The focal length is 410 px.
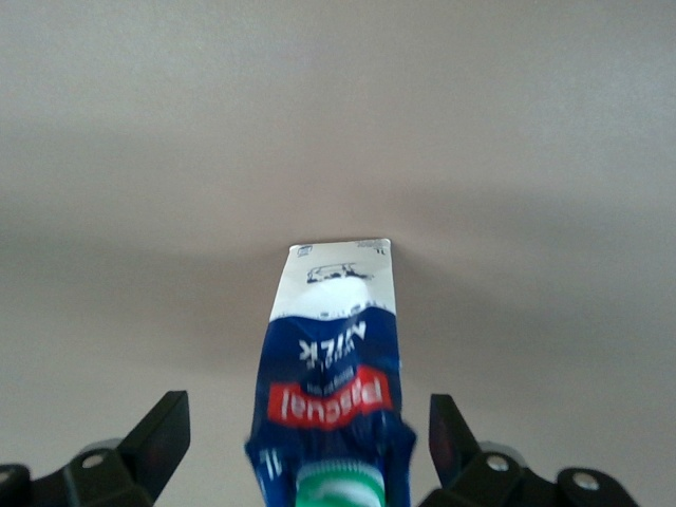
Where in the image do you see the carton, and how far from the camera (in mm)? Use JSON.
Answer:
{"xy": [333, 348], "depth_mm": 165}

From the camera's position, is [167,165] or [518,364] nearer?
[167,165]

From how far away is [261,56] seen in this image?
0.869 ft

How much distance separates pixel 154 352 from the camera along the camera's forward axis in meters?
0.34

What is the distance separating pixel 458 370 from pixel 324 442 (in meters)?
0.23

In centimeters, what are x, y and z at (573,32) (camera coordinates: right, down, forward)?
(14.6, -14.0, 25.4)

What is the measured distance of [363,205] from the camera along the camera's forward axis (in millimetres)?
294

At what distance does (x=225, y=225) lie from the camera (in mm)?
302

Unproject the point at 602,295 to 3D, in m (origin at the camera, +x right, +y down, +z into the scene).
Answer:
(0.200, 0.031, 0.309)

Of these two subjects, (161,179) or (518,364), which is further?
(518,364)

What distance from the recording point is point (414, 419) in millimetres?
351

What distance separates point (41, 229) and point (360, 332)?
278 millimetres

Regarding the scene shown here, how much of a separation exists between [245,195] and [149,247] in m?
0.09

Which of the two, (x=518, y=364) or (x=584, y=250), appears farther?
(x=518, y=364)

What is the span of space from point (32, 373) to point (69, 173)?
7.31 inches

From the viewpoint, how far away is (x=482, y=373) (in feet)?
1.10

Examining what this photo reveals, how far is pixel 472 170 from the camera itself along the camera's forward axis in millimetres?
283

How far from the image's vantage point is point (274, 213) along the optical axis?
0.30 m
